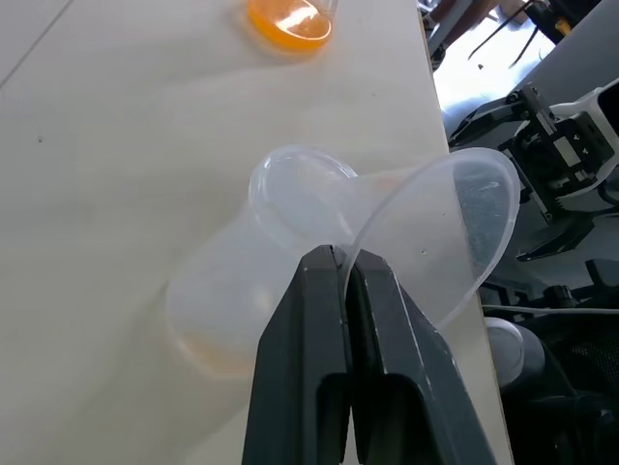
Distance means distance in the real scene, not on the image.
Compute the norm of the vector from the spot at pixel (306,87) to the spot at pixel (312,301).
The actual distance between the spot at pixel (306,87) and the spot at pixel (312,301) is close to 32.8 centimeters.
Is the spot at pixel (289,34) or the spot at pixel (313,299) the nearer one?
Of the spot at pixel (289,34) and the spot at pixel (313,299), nearest the camera position is the spot at pixel (313,299).
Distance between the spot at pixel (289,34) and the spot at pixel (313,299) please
A straight line from the spot at pixel (289,34) to the spot at pixel (313,299) would be 37.0 centimeters long.
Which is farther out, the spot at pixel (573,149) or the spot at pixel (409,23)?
Of the spot at pixel (573,149) and the spot at pixel (409,23), the camera is farther from the spot at pixel (409,23).
